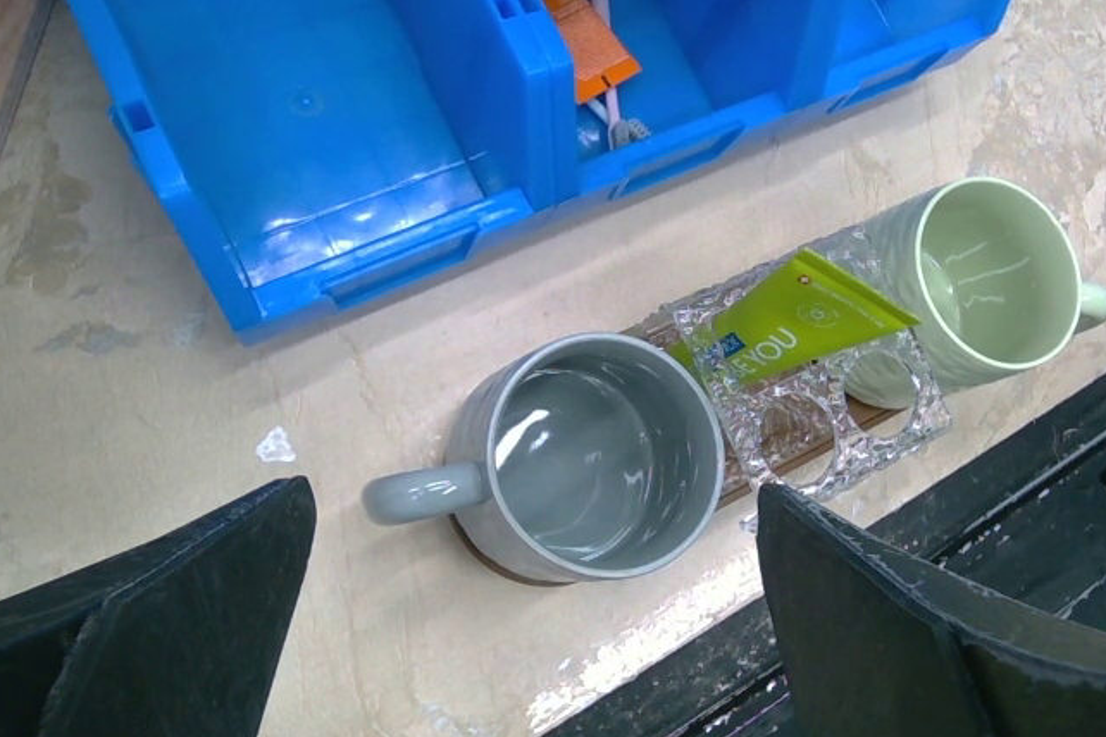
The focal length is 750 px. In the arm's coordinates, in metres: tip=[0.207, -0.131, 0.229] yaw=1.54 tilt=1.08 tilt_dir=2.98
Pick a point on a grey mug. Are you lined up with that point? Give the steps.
Grey mug: pixel (577, 477)
Where the gripper would land if lowered straight down: (452, 519)
Gap right in the picture ≈ 0.058 m
Gap up in the picture ≈ 0.020 m
Picture right, in the arm's axes = (cos(yaw), sin(yaw)) = (cos(1.54), sin(1.54)) = (0.031, 1.000)
Picture up, in the arm's axes = (-sin(yaw), cos(yaw)) = (-1.000, 0.031)
Move = gap right × picture right + gap up × picture up = 0.058 × (0.031, 1.000) + 0.020 × (-1.000, 0.031) = (-0.018, 0.059) m
Goal = tip + move = (0.207, -0.131) + (-0.018, 0.059) = (0.189, -0.072) m
Distance to move = √((-0.018)² + 0.059²) = 0.062 m
Lined up (within 0.02 m)? 0.062 ≥ 0.02, so no
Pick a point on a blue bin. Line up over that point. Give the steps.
Blue bin: pixel (348, 119)
Where the gripper would land if lowered straight down: (452, 519)
Gap right in the picture ≈ -0.057 m
Gap up in the picture ≈ 0.202 m
Picture right, in the arm's axes = (cos(yaw), sin(yaw)) = (cos(1.54), sin(1.54)) = (0.031, 1.000)
Picture up, in the arm's axes = (-sin(yaw), cos(yaw)) = (-1.000, 0.031)
Move = gap right × picture right + gap up × picture up = -0.057 × (0.031, 1.000) + 0.202 × (-1.000, 0.031) = (-0.204, -0.051) m
Goal = tip + move = (0.207, -0.131) + (-0.204, -0.051) = (0.003, -0.182) m
Distance to move = √((-0.204)² + (-0.051)²) = 0.210 m
Already lined up (within 0.02 m)? 0.210 ≥ 0.02, so no
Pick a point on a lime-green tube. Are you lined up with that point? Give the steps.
Lime-green tube: pixel (810, 310)
Where the gripper would land if lowered straight down: (452, 519)
Gap right in the picture ≈ 0.108 m
Gap up in the picture ≈ 0.067 m
Picture right, in the arm's axes = (cos(yaw), sin(yaw)) = (cos(1.54), sin(1.54)) = (0.031, 1.000)
Picture up, in the arm's axes = (-sin(yaw), cos(yaw)) = (-1.000, 0.031)
Move = gap right × picture right + gap up × picture up = 0.108 × (0.031, 1.000) + 0.067 × (-1.000, 0.031) = (-0.064, 0.110) m
Goal = tip + move = (0.207, -0.131) + (-0.064, 0.110) = (0.143, -0.021) m
Distance to move = √((-0.064)² + 0.110²) = 0.127 m
Lined up (within 0.02 m)? 0.127 ≥ 0.02, so no
